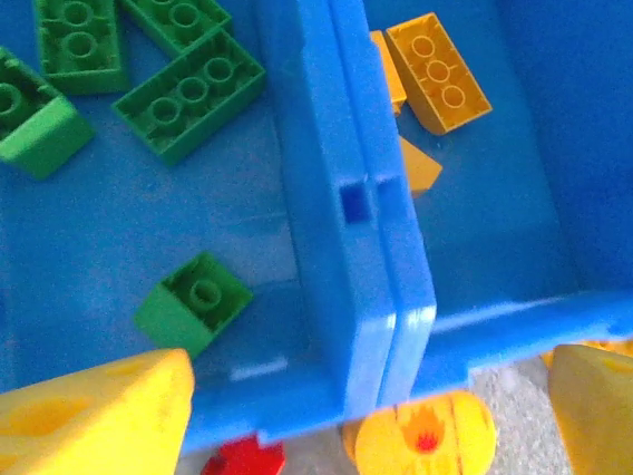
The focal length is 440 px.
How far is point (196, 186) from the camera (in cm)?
21.3
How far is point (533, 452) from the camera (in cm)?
22.5
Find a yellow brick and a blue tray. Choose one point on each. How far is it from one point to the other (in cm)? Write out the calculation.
Yellow brick: at (444, 95), depth ≈ 23.1 cm
Blue tray: at (565, 215), depth ≈ 24.3 cm
Offset in the image plane ≈ 9.5 cm
Depth offset = 24.3 - 23.1 = 1.2 cm
Distance = sqrt(offset in the image plane^2 + depth offset^2) = sqrt(9.5^2 + 1.2^2) = 9.6 cm
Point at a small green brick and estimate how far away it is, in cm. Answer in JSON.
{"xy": [192, 307], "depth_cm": 17.9}
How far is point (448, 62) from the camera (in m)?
0.238
